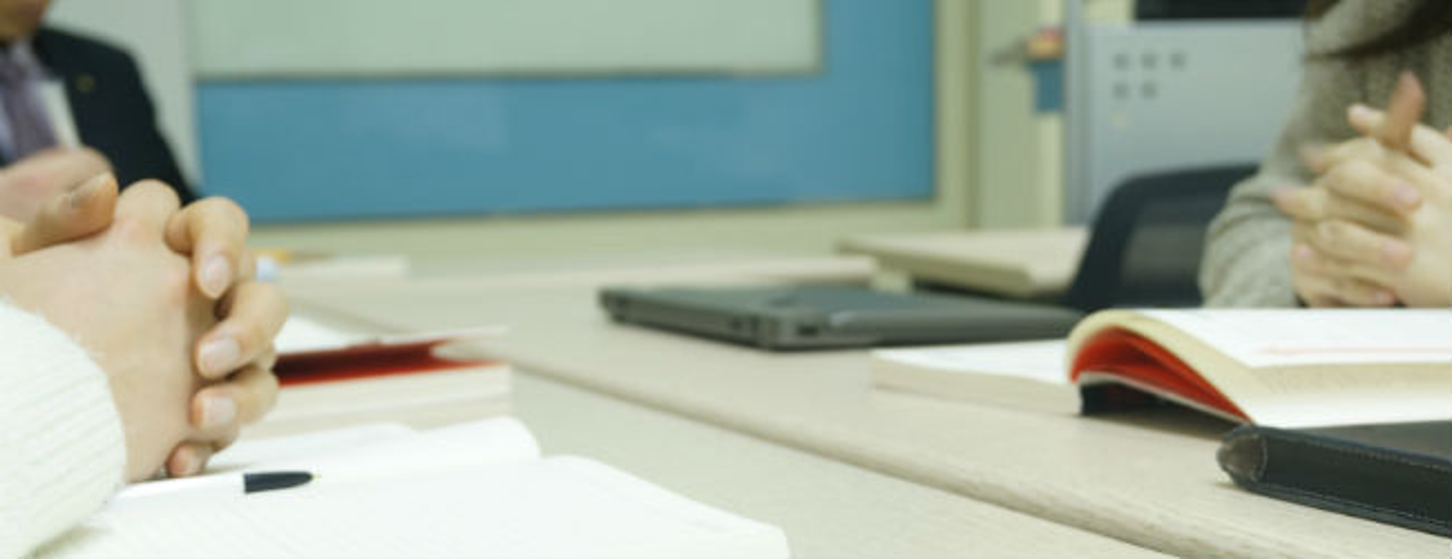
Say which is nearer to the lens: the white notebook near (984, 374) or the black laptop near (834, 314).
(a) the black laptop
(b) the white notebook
b

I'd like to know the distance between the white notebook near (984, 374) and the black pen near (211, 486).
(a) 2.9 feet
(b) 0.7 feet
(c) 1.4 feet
c

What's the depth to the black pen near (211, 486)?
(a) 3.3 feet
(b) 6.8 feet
a

